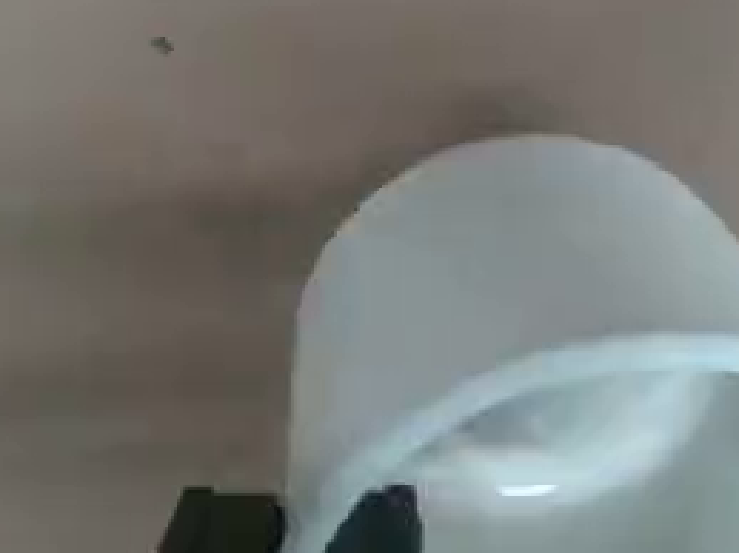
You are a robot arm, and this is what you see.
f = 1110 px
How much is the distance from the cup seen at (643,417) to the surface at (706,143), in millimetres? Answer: 117
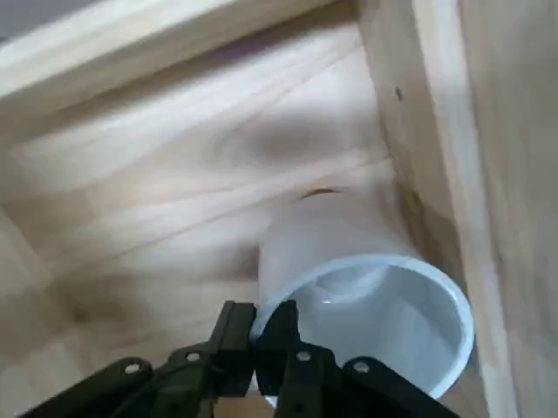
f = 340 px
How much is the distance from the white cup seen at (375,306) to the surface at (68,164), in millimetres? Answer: 217
